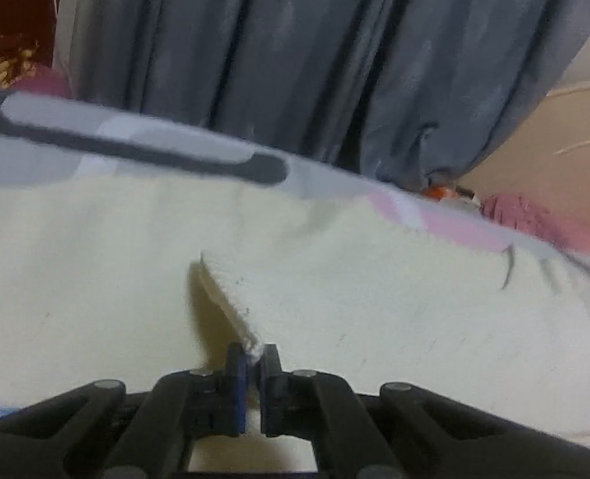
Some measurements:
From where this photo was taken, how far away is the surface at (407, 89) (inches)?
Answer:
42.4 inches
Please tell me the depth of the surface at (82, 13) as seen from the camera. [inches]
Answer:
36.8 inches
So how far away from us is the surface at (205, 298) in this picture (inches)?
Answer:
7.5 inches
Could you estimate how far the surface at (439, 53) is from the camera (inches)?
Answer:
40.6 inches
Can you tell how far the surface at (60, 109) is from the camera (inches)?
Answer:
11.1 inches
Depth to the surface at (181, 28), please. [inches]
Answer:
37.1 inches
How far is the surface at (306, 197) from me, looking through this camera (inches)?
Answer:
11.7 inches
